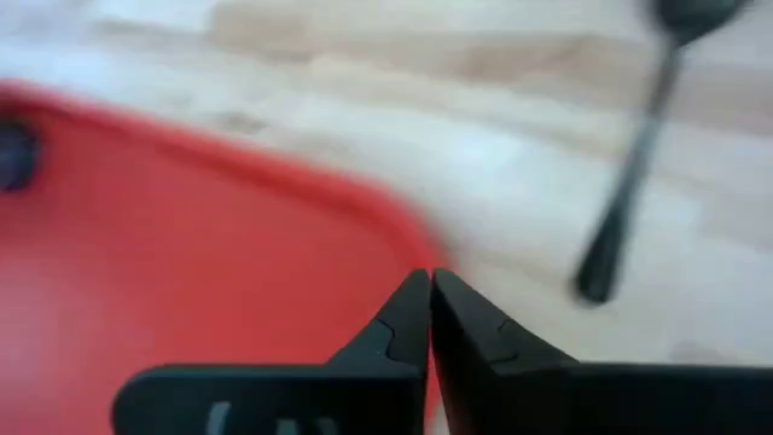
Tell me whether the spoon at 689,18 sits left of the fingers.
No.

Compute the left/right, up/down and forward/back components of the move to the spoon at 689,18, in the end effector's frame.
Right 11.2 cm, up 7.8 cm, forward 8.4 cm.

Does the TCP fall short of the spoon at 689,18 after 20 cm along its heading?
No.

